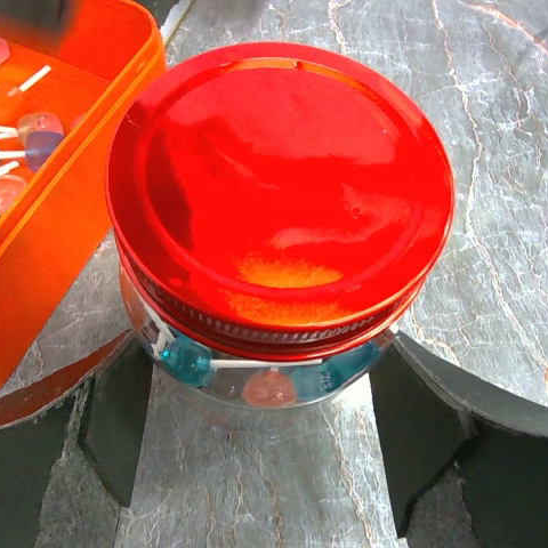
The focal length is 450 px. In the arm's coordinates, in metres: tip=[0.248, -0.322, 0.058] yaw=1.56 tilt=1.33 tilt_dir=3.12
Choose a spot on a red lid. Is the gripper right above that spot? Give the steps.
Red lid: at (280, 193)
Where the gripper would land: (263, 331)
Offset right in the image ≈ 0.002 m
Offset up in the image ≈ -0.003 m
Image right, in the arm's axes = (cos(yaw), sin(yaw)) = (cos(1.56), sin(1.56)) = (0.011, 1.000)
Image up, in the arm's axes = (-sin(yaw), cos(yaw)) = (-1.000, 0.011)
Move = offset right · image right + offset up · image up = 0.002 · (0.011, 1.000) + (-0.003) · (-1.000, 0.011) = (0.003, 0.002) m
Target = tip + move = (0.248, -0.322) + (0.003, 0.002) = (0.251, -0.320) m
Distance to move = √(0.003² + 0.002²) = 0.004 m
Lined up (within 0.02 m)? 0.004 < 0.02, so yes
